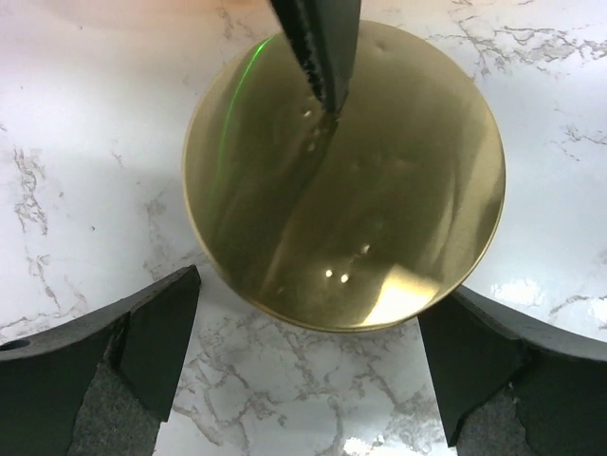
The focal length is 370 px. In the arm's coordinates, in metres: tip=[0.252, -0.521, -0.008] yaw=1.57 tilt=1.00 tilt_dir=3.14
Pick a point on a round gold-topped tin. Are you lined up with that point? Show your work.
Round gold-topped tin: pixel (342, 223)
Where the gripper would land if it went straight down: (304, 276)
Gap right in the picture ≈ 0.011 m
Gap up in the picture ≈ 0.012 m
Picture right, in the arm's axes = (cos(yaw), sin(yaw)) = (cos(1.57), sin(1.57)) = (0.001, 1.000)
Picture up, in the arm's axes = (-sin(yaw), cos(yaw)) = (-1.000, 0.001)
Move = gap right · picture right + gap up · picture up = 0.011 · (0.001, 1.000) + 0.012 · (-1.000, 0.001) = (-0.012, 0.011) m
Goal = tip + move = (0.252, -0.521) + (-0.012, 0.011) = (0.240, -0.510) m
Distance to move = √((-0.012)² + 0.011²) = 0.016 m
Lined up (within 0.02 m)? 0.016 < 0.02, so yes
